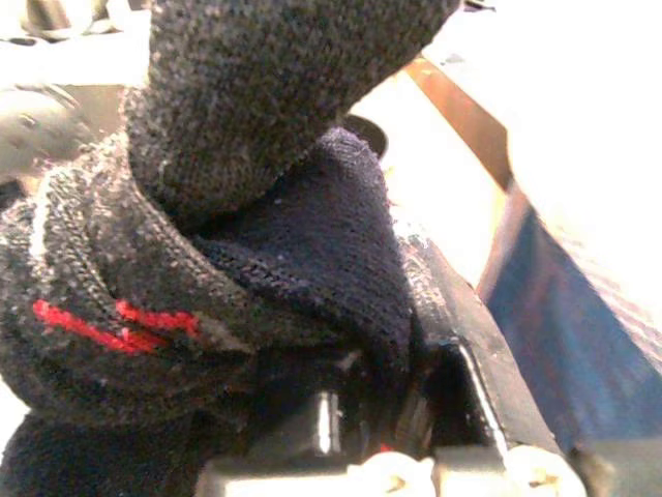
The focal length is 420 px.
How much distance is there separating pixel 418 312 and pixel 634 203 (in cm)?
18.9

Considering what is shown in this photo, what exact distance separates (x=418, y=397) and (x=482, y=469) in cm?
1.3

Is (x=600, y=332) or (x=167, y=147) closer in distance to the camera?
(x=167, y=147)

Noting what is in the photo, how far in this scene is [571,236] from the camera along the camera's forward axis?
0.262 metres

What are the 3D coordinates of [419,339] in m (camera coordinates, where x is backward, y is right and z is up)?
(-0.060, 0.013, -0.014)

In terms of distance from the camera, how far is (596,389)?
10.63 inches

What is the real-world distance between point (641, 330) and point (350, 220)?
233 millimetres

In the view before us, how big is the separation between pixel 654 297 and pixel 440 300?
0.633 feet

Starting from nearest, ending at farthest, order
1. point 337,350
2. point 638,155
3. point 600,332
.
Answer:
1. point 337,350
2. point 638,155
3. point 600,332

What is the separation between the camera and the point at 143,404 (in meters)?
0.062

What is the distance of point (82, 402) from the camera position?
0.060 meters

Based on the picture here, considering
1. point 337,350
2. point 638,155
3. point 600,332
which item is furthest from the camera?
point 600,332

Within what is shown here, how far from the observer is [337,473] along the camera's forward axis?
0.188 ft

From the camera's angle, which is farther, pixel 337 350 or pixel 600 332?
pixel 600 332

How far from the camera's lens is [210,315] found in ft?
0.175

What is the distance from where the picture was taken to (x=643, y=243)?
197mm

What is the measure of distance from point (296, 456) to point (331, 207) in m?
0.036

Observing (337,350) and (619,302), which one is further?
(619,302)

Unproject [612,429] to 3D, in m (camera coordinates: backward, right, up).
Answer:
(-0.255, 0.172, -0.113)

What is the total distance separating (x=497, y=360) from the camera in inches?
2.35

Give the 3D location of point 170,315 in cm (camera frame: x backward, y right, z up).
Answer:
(-5.4, -2.1, -0.9)

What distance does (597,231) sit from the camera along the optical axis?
231mm

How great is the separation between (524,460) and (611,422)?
253mm
